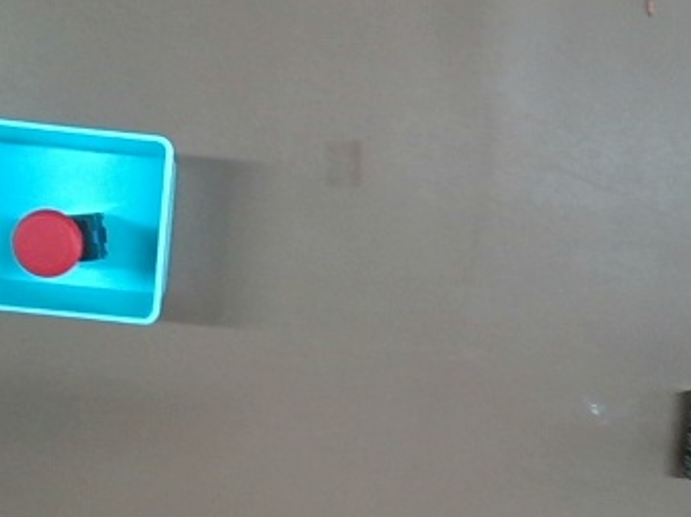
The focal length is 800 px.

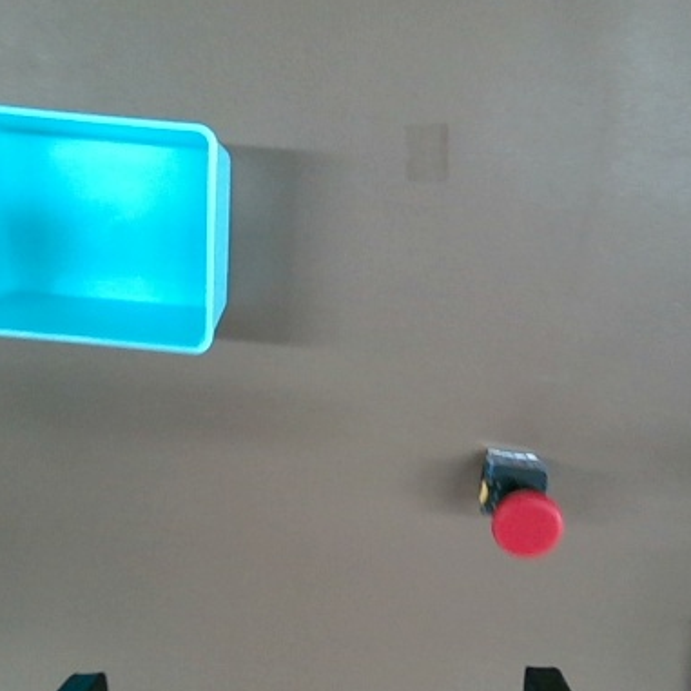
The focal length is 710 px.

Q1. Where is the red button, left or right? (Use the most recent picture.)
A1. right

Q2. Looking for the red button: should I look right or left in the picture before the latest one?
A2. left

